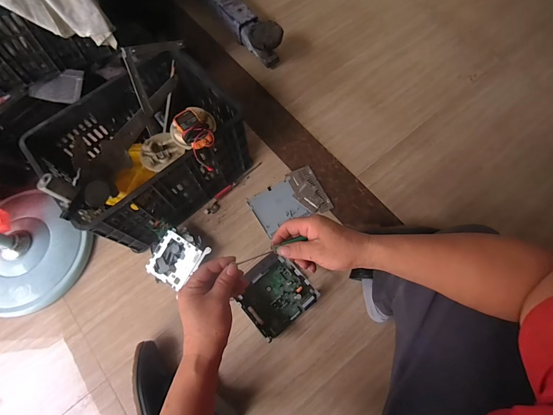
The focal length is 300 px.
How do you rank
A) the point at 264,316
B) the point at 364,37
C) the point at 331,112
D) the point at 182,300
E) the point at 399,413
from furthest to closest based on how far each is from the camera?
the point at 364,37 → the point at 331,112 → the point at 264,316 → the point at 399,413 → the point at 182,300

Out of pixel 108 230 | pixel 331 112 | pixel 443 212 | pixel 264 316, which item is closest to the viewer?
pixel 108 230

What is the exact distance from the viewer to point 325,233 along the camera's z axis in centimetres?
39.5

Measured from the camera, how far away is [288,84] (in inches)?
45.38

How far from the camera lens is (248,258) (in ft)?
3.11

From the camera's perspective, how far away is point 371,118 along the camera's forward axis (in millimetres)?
1128

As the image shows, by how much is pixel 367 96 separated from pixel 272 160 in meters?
0.47

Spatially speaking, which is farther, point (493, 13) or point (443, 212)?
point (493, 13)

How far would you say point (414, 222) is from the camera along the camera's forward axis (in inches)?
38.63

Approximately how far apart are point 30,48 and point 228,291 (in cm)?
93.7

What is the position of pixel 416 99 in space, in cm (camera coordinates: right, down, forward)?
(53.0, -41.1, 113.4)

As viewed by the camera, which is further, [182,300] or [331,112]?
[331,112]

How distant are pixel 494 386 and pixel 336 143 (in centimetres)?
82.7

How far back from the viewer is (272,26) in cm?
107.5

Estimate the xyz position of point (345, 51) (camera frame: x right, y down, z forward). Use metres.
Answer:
(0.279, -0.632, 1.215)

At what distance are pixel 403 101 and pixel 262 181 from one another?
626 millimetres

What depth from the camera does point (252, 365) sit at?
2.712 ft

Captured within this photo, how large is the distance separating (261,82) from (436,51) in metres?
0.72

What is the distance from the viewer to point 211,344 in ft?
1.18

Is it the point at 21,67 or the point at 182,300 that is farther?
the point at 21,67

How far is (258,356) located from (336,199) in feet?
1.75

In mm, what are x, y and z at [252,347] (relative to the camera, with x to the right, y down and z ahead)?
(-68, 393, 843)

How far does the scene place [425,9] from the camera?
126.3cm
